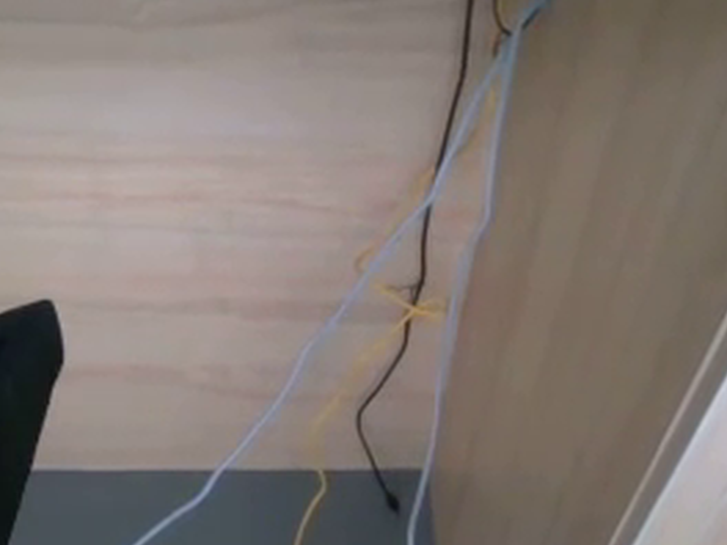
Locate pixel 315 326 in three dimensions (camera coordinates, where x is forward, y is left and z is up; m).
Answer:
(1.011, 0.051, -0.063)

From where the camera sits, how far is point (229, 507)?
3.639ft

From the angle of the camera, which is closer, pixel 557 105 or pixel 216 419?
pixel 557 105

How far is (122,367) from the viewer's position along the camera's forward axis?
3.408ft

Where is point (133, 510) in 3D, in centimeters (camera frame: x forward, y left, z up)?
(110.1, 28.0, -29.5)

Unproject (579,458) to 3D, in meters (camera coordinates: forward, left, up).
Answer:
(0.624, -0.149, -0.130)

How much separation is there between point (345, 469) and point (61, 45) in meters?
0.619

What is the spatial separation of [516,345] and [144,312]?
42.2 centimetres

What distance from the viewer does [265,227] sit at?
923mm

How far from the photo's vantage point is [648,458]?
0.519 meters

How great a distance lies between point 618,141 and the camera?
58.0 centimetres

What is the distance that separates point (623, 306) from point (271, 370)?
56.3 cm

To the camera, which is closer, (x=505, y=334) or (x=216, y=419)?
(x=505, y=334)

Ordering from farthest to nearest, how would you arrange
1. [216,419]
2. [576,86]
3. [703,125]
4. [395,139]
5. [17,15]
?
1. [216,419]
2. [395,139]
3. [17,15]
4. [576,86]
5. [703,125]

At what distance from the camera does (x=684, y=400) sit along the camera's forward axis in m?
0.481

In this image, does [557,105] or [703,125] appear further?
[557,105]

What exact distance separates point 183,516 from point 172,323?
0.262 metres

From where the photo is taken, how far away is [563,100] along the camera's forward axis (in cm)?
67.4

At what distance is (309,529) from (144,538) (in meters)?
0.199

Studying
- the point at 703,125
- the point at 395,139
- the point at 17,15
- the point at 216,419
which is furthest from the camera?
the point at 216,419

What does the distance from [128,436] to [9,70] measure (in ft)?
1.592

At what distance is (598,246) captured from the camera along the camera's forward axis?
0.605m

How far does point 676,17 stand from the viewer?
51.2 centimetres
